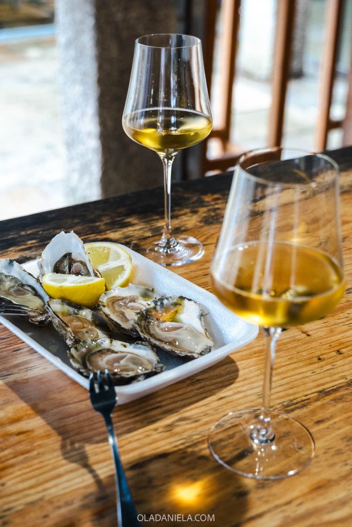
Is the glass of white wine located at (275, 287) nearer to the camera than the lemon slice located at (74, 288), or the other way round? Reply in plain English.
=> Between the lemon slice located at (74, 288) and the glass of white wine located at (275, 287), the one closer to the camera is the glass of white wine.
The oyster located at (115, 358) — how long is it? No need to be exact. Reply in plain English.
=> Measured end to end, the oyster located at (115, 358) is approximately 8 centimeters.
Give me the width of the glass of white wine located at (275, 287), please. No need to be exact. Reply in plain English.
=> The estimated width of the glass of white wine located at (275, 287) is 9 centimeters.
